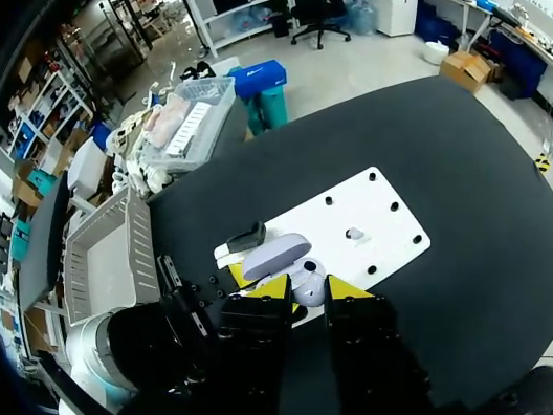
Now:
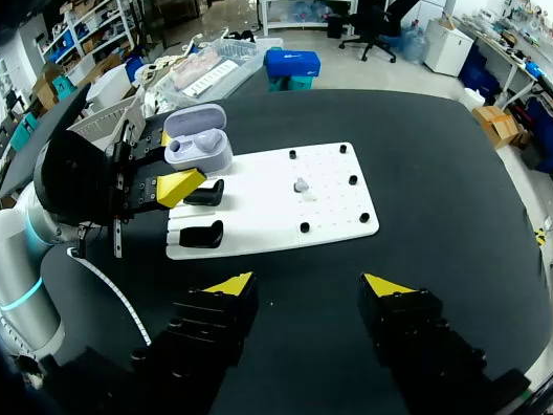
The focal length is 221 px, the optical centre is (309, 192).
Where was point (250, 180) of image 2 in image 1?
hidden
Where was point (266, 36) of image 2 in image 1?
[217, 58]
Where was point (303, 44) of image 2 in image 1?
[255, 53]
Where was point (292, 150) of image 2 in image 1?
[326, 196]
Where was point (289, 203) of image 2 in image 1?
[348, 251]
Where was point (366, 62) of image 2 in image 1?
[323, 49]
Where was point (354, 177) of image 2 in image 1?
[395, 204]
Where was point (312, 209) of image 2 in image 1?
[370, 248]
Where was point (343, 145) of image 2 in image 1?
[370, 172]
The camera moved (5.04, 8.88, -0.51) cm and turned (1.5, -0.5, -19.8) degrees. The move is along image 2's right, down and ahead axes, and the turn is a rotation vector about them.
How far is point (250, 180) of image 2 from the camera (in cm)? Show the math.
Same point in image 1: hidden, so can't triangulate
Estimated depth ~ 31.8 cm
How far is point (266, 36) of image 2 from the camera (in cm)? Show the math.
Same point in image 1: (217, 58)
Lens distortion: too large to triangulate
Estimated depth ~ 239.9 cm
